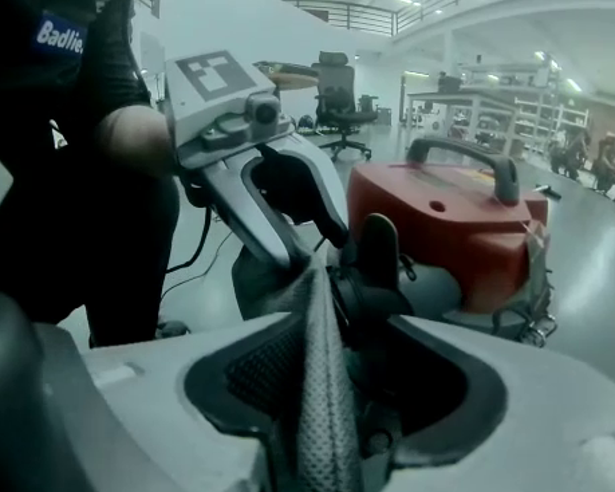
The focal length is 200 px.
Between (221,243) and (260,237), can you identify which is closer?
(260,237)

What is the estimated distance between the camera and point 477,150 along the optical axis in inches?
5.38

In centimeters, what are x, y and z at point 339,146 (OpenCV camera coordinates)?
(33.5, -109.5, 203.2)

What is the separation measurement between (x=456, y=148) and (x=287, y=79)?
163.1 centimetres

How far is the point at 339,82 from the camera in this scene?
1827 mm

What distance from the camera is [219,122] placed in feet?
0.446

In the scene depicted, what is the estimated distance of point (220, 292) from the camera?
28.96 inches

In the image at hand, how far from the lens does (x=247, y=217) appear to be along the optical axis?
135 millimetres

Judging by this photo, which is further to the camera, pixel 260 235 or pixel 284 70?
pixel 284 70

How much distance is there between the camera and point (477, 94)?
1.097 meters

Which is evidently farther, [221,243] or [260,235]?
[221,243]

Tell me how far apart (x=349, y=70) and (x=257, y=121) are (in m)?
2.595

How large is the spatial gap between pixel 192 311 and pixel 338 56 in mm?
2712

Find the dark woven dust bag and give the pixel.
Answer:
(312, 397)

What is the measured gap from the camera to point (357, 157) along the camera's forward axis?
6.691 feet

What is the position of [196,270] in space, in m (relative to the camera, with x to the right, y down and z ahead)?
(-0.471, 0.111, 0.836)

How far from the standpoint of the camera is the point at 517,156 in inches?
82.62

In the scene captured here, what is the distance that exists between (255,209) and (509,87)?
4451 mm

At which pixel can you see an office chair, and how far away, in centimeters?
(340, 90), 186.0 centimeters
